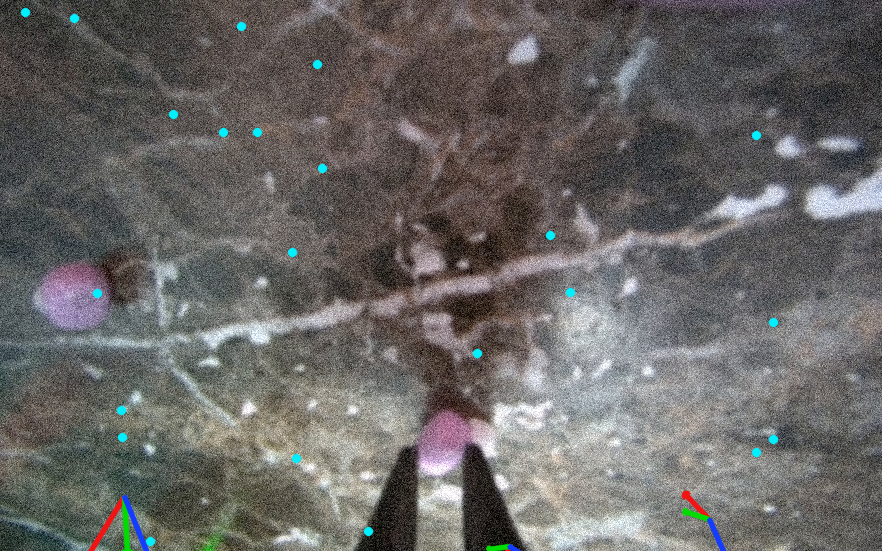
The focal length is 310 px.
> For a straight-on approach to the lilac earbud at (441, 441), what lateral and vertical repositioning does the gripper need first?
Go 0.2 cm right and 0.1 cm up.
